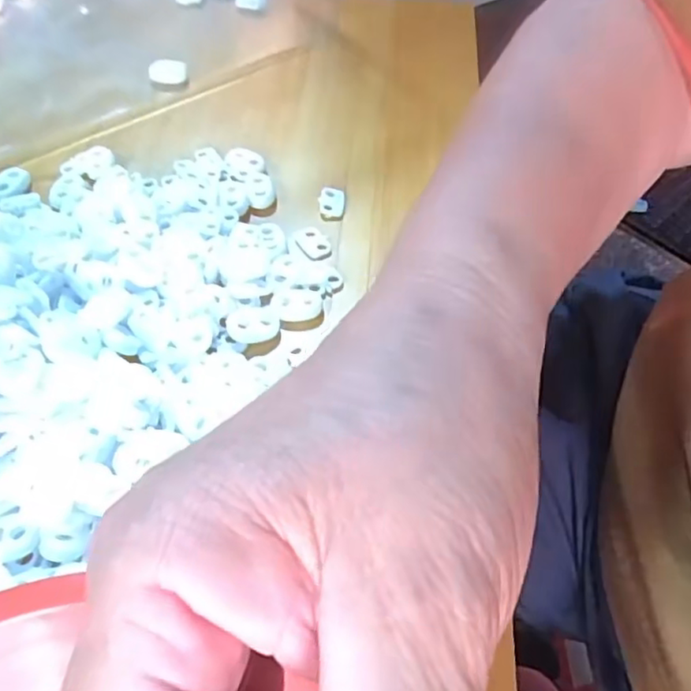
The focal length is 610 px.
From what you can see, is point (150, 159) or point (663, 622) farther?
point (150, 159)

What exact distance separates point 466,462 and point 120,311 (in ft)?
0.620

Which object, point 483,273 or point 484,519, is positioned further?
point 483,273

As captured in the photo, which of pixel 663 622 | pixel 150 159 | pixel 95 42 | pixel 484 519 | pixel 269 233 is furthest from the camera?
pixel 95 42

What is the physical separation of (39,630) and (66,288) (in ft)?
0.455

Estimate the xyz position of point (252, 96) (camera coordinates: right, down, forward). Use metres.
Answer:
(-0.055, -0.146, 0.362)

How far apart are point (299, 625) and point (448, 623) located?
2.1 cm

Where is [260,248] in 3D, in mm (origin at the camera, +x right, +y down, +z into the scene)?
(-38, -44, 279)

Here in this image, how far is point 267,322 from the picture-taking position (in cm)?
25.8

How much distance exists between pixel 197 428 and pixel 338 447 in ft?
0.451

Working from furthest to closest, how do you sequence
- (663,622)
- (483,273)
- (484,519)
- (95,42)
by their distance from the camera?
(95,42) > (663,622) > (483,273) > (484,519)

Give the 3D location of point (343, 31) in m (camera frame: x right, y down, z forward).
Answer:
(-0.001, -0.209, 0.412)

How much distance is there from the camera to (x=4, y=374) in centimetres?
21.3

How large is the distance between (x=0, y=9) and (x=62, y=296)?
284mm

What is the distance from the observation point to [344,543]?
8.7 centimetres

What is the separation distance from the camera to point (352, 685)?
0.079m

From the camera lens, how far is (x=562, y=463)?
30.9cm

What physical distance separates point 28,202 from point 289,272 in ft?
0.446

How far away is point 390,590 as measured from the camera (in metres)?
0.084

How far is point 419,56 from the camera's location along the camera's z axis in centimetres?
39.4

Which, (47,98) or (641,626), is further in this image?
(47,98)

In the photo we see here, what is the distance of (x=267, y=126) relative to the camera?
0.345m

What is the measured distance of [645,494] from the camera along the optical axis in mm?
264
